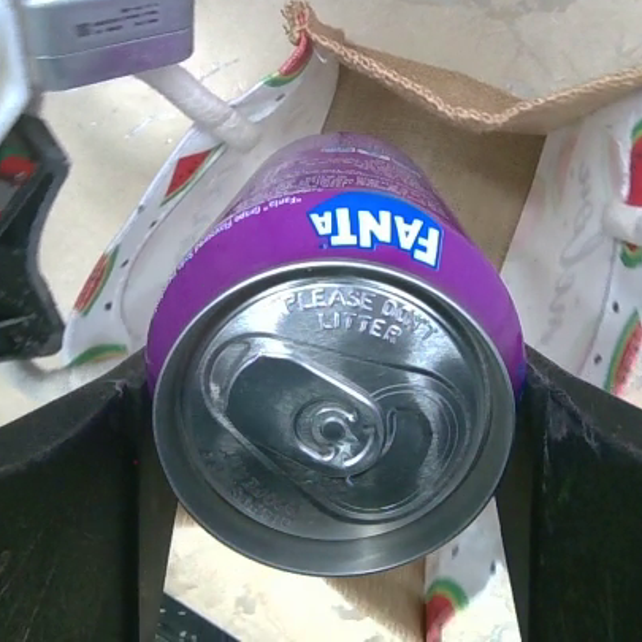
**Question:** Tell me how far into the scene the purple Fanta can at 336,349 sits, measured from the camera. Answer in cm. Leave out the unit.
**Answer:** 9.6

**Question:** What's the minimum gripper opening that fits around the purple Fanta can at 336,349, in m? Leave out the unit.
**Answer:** 0.066

